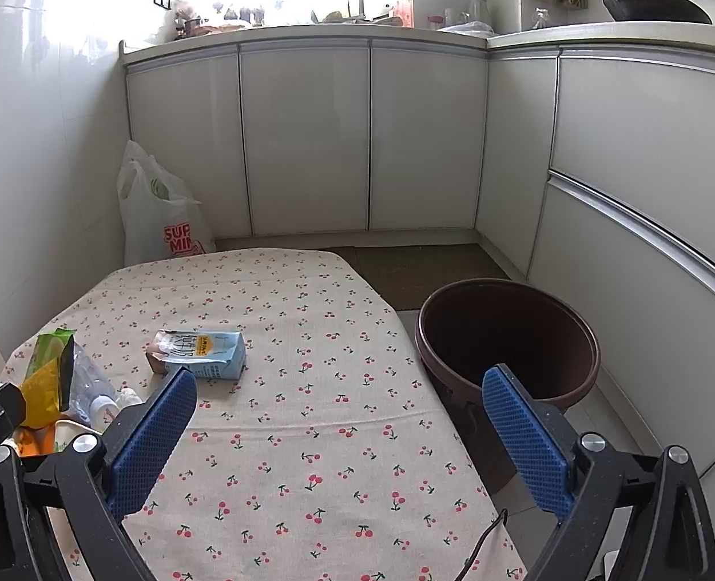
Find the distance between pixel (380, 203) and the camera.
117.8 cm

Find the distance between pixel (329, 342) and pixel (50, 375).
35.8 cm

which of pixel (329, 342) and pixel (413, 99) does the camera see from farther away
pixel (413, 99)

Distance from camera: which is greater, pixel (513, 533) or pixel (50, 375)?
pixel (513, 533)

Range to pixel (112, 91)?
75.8 cm

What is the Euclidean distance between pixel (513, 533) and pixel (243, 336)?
52.5 cm

